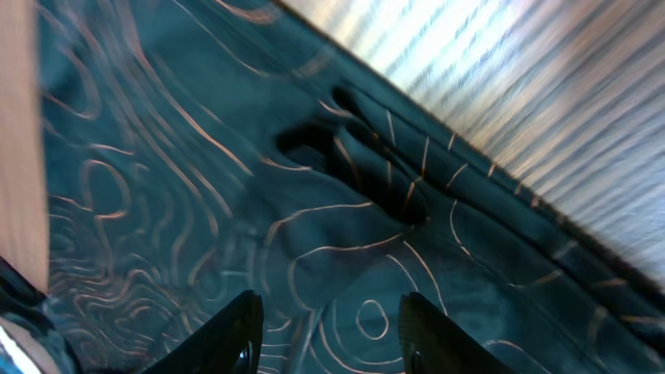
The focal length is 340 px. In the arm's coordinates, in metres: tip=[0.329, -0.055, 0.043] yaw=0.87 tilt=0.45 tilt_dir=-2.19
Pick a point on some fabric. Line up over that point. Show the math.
Fabric: pixel (255, 172)
Going straight down, the gripper lands at: (384, 222)
Gap right in the picture ≈ -0.063 m
Gap up in the picture ≈ 0.008 m
Picture right, in the arm's axes = (cos(yaw), sin(yaw)) = (cos(0.87), sin(0.87)) = (0.645, 0.764)
Picture up, in the arm's axes = (-sin(yaw), cos(yaw)) = (-0.764, 0.645)
Move = gap right × picture right + gap up × picture up = -0.063 × (0.645, 0.764) + 0.008 × (-0.764, 0.645) = (-0.047, -0.043) m
Target = tip + move = (0.329, -0.055) + (-0.047, -0.043) = (0.282, -0.098) m
Length of the move = √((-0.047)² + (-0.043)²) = 0.064 m
Lined up already (within 0.02 m)? 0.064 ≥ 0.02, so no
